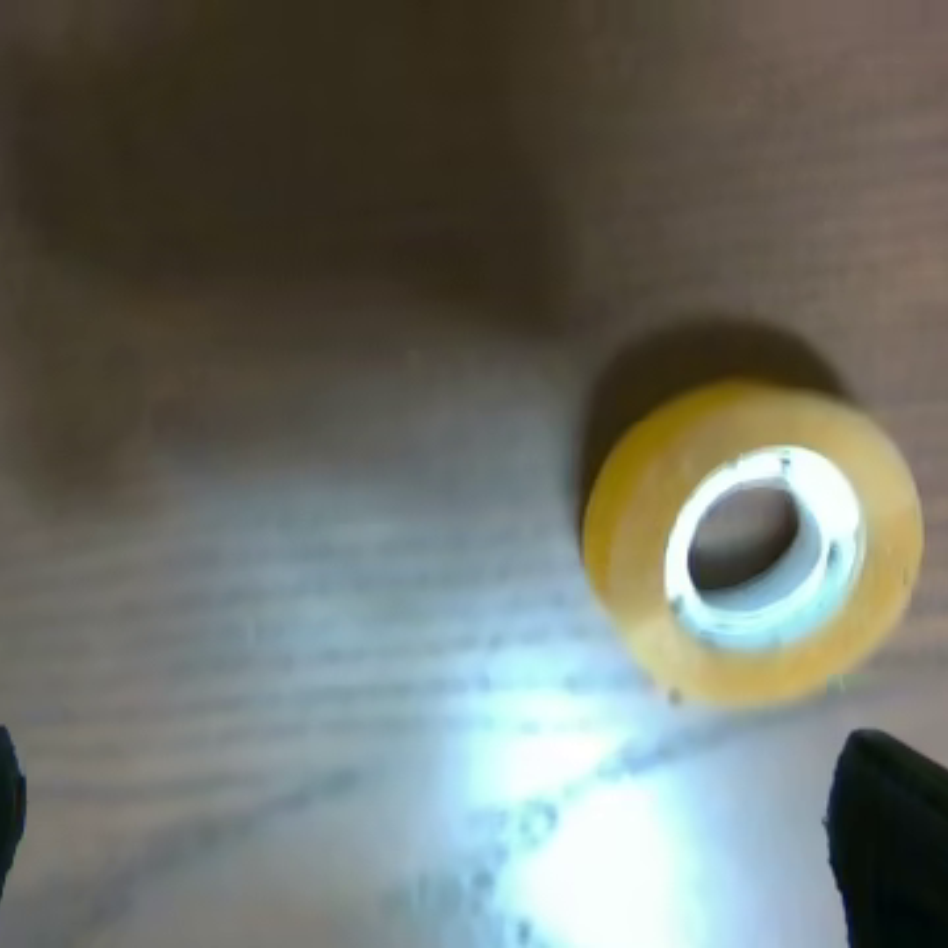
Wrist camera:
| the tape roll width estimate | 5.6cm |
